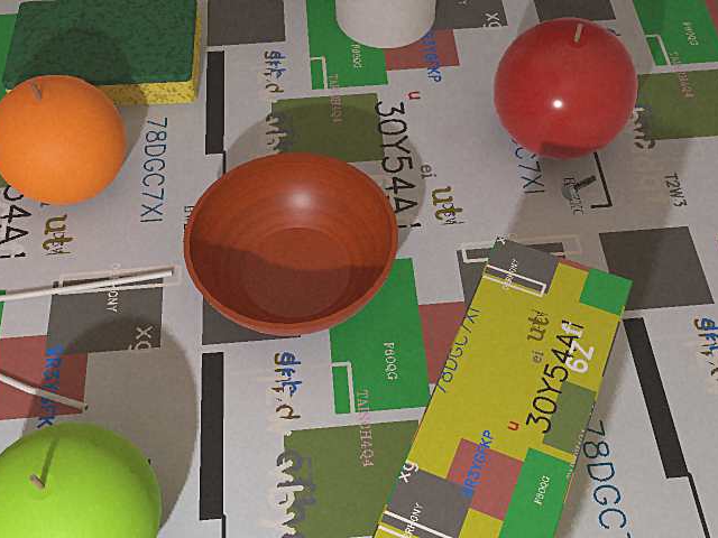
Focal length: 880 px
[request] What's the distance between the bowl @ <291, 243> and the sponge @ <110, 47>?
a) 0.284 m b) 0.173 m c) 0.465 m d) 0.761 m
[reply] b)
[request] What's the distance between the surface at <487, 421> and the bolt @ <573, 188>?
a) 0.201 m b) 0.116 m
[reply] a)
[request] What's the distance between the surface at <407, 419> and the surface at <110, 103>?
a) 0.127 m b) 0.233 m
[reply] b)
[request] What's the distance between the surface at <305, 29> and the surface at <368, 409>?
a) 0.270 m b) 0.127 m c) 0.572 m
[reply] a)
